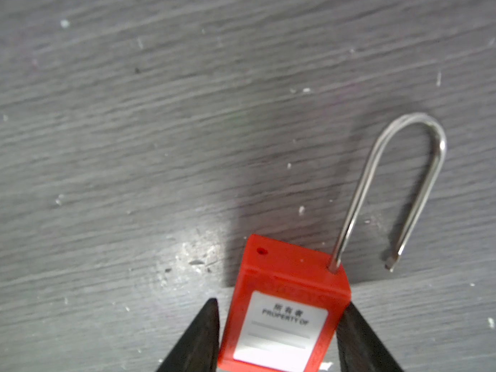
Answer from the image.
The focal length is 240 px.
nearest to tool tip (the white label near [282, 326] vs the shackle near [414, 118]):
The white label
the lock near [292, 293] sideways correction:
0.2 in right
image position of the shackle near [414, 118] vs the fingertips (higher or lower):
Higher
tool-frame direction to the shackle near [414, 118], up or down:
Up
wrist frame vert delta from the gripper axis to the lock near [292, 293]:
0.7 in up
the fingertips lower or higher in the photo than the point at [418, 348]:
Higher
